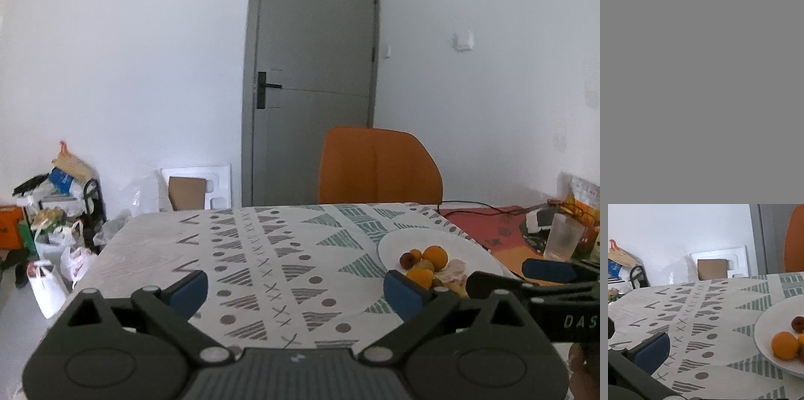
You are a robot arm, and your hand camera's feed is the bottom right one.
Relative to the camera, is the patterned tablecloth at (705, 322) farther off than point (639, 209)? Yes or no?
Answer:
No
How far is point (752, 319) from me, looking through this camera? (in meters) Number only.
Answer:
0.416
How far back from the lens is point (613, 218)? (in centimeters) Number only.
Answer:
195.4
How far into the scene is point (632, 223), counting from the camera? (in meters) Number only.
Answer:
1.928
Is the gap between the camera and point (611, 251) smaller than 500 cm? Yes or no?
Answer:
Yes
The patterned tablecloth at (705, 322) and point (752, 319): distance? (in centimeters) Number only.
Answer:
8.5
